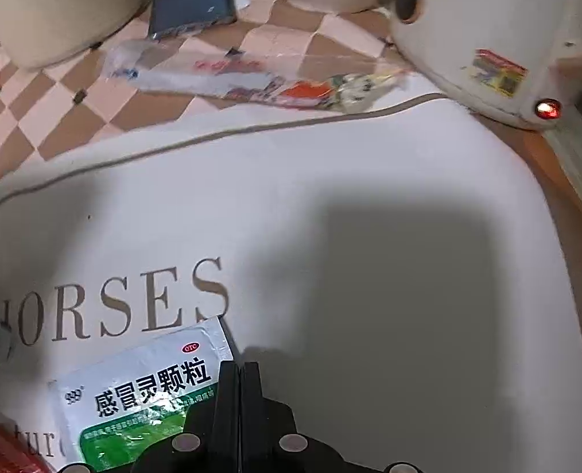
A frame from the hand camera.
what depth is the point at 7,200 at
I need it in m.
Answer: The estimated depth of the point at 7,200 from the camera is 0.161 meters.
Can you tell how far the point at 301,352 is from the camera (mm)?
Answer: The z-distance from the camera to the point at 301,352 is 122 millimeters.
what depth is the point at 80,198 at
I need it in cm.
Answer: Measured from the camera, the point at 80,198 is 15.7 centimeters away.
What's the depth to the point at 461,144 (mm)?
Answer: The camera sees the point at 461,144 at a depth of 165 millimeters.
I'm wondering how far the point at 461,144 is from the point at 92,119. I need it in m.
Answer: Measured point to point, the point at 92,119 and the point at 461,144 are 0.210 meters apart.
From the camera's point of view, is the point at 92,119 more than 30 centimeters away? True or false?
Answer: false
